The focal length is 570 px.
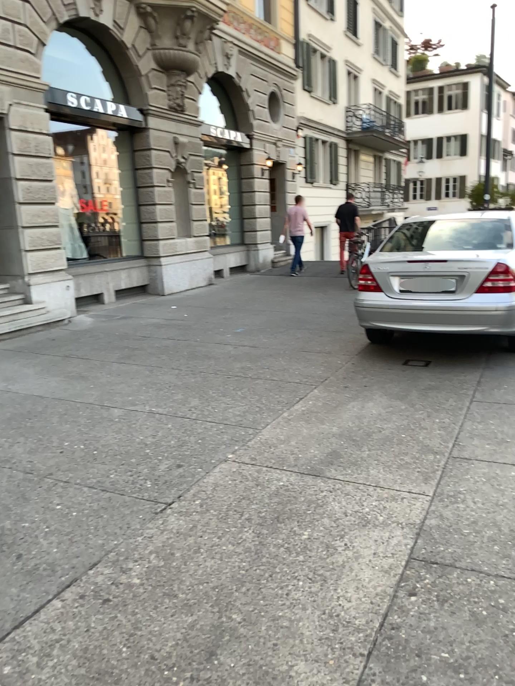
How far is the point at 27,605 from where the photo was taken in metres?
2.24

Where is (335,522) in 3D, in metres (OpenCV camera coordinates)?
(0.37, 0.87, 2.73)

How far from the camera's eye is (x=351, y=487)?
10.1 feet

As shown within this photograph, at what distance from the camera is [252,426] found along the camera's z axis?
4035mm

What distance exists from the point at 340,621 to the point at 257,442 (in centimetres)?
174

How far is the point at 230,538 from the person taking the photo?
2643 mm

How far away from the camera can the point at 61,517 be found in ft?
9.47

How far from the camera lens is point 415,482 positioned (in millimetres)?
3086

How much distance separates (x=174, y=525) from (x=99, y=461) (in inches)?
38.1

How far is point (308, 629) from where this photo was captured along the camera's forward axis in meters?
2.05

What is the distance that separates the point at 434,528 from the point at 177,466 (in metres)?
1.53

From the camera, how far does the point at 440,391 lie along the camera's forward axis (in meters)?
4.59

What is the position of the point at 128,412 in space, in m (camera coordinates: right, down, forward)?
(-0.99, 0.55, 4.36)

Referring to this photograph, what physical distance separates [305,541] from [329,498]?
16.3 inches

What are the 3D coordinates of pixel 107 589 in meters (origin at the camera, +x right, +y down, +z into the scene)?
(-0.62, 1.01, 2.32)

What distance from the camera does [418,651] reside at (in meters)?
1.93

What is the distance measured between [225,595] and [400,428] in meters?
1.99

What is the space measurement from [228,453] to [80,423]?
1248 mm
